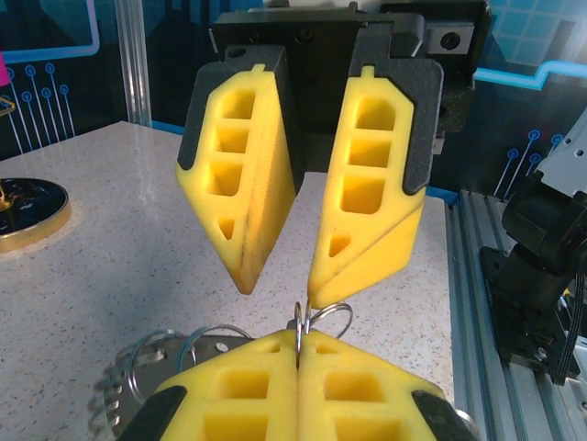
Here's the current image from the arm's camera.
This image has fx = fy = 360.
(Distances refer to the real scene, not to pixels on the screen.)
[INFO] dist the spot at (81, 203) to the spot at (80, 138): 263 millimetres
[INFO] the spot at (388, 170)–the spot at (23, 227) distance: 458 millimetres
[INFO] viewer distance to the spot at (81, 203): 495 millimetres
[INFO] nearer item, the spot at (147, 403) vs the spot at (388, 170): the spot at (147, 403)
